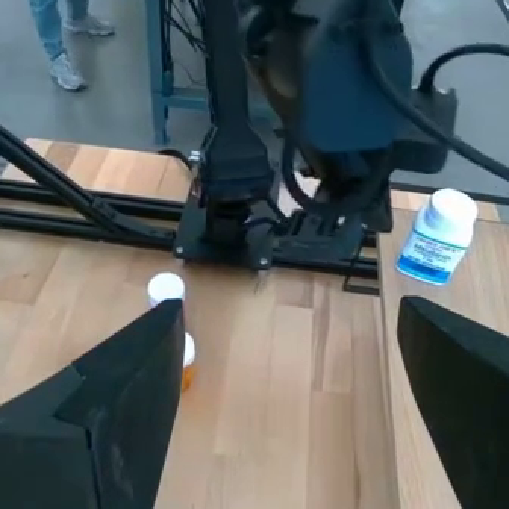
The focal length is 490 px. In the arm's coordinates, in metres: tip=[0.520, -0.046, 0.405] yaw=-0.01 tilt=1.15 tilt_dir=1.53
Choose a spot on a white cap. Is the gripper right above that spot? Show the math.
White cap: pixel (165, 288)
Spot straight below the gripper: below the picture
Gap right in the picture ≈ -0.081 m
Gap up in the picture ≈ 0.261 m
Picture right, in the arm's axes = (cos(yaw), sin(yaw)) = (cos(-0.01), sin(-0.01)) = (1.000, -0.010)
Picture up, in the arm's axes = (-sin(yaw), cos(yaw)) = (0.010, 1.000)
Move = gap right · picture right + gap up · picture up = -0.081 · (1.000, -0.010) + 0.261 · (0.010, 1.000) = (-0.078, 0.262) m
Goal = tip + move = (0.520, -0.046) + (-0.078, 0.262) = (0.442, 0.216) m
Distance to move = √((-0.078)² + 0.262²) = 0.273 m
Lined up (within 0.02 m)? 0.273 ≥ 0.02, so no
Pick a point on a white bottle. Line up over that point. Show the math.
White bottle: pixel (438, 243)
Spot straight below the gripper: below the picture
Gap right in the picture ≈ 0.163 m
Gap up in the picture ≈ 0.230 m
Picture right, in the arm's axes = (cos(yaw), sin(yaw)) = (cos(-0.01), sin(-0.01)) = (1.000, -0.010)
Picture up, in the arm's axes = (-sin(yaw), cos(yaw)) = (0.010, 1.000)
Move = gap right · picture right + gap up · picture up = 0.163 · (1.000, -0.010) + 0.230 · (0.010, 1.000) = (0.165, 0.228) m
Goal = tip + move = (0.520, -0.046) + (0.165, 0.228) = (0.685, 0.182) m
Distance to move = √(0.165² + 0.228²) = 0.281 m
Lined up before the move (within 0.02 m)? 0.281 ≥ 0.02, so no
